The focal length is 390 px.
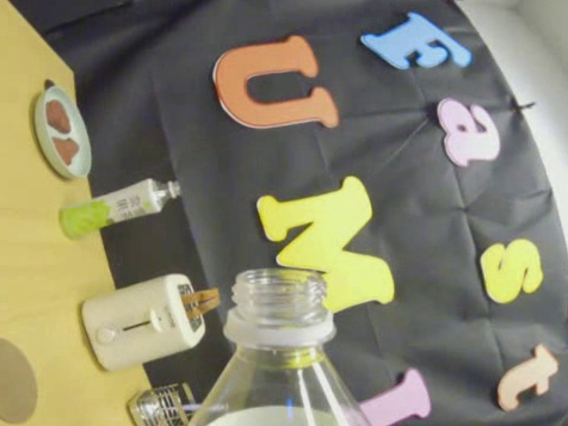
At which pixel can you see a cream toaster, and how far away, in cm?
(144, 321), 49.9 cm

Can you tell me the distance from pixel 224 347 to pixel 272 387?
2.442 feet

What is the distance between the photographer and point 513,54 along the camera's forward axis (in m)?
1.201

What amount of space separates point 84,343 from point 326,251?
56.8 centimetres

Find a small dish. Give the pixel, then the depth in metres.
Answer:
[62,131], 0.628 metres

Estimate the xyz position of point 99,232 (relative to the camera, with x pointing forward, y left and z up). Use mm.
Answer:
(763, 396, -33)

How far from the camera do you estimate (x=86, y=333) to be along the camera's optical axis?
544 millimetres

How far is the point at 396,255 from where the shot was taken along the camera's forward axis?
919mm

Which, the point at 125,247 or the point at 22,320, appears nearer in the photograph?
the point at 22,320

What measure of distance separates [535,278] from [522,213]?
236mm

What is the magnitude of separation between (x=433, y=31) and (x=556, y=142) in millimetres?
631

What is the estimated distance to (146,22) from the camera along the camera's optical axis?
854 mm

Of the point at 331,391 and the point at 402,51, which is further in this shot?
the point at 402,51

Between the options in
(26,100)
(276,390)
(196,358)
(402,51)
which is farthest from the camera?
(402,51)

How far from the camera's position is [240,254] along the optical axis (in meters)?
0.832

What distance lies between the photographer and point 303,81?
93.5 centimetres

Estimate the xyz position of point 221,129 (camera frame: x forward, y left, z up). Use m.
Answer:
(0.865, 0.142, 0.225)

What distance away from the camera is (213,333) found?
0.777 m

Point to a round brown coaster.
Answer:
(6, 381)

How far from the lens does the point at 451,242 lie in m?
0.949
